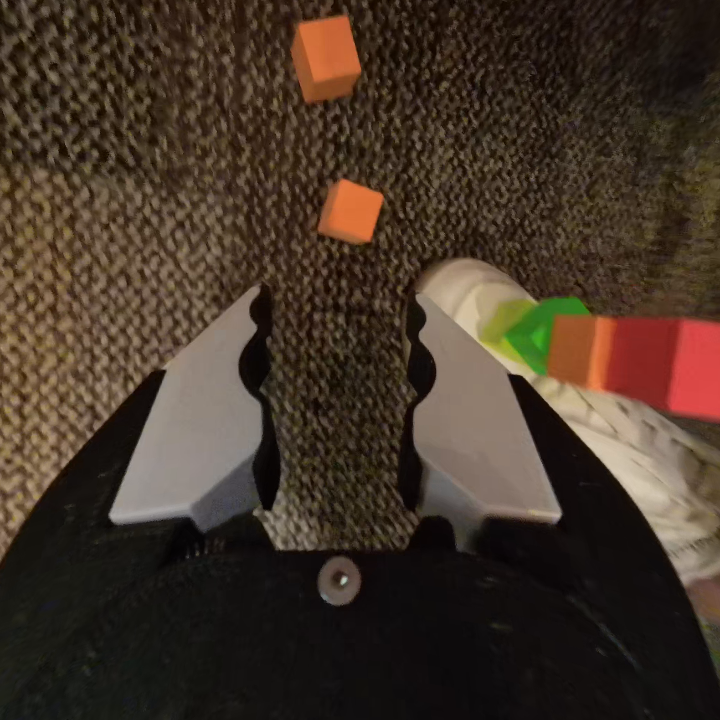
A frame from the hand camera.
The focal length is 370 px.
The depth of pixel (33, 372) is 17.8 cm.
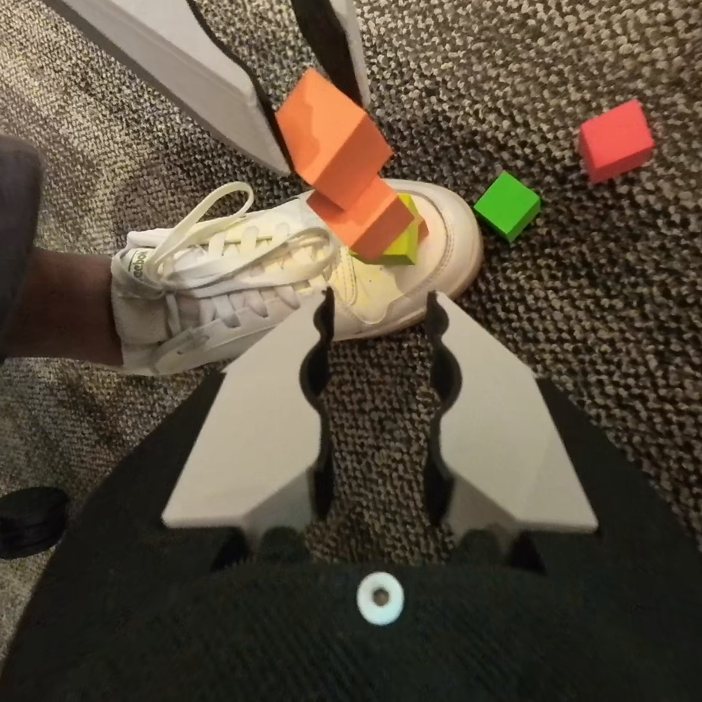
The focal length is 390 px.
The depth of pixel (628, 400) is 20.3 cm.
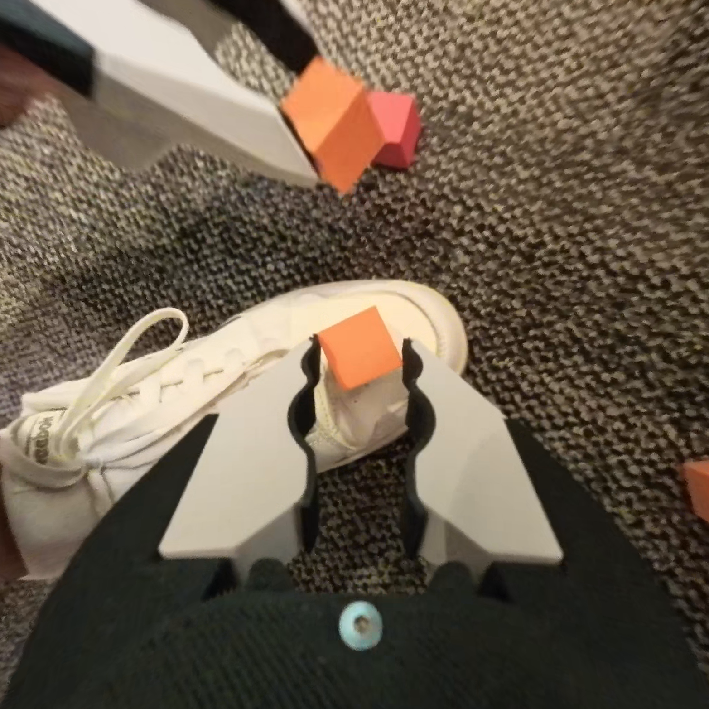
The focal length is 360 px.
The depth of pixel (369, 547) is 21.7 cm.
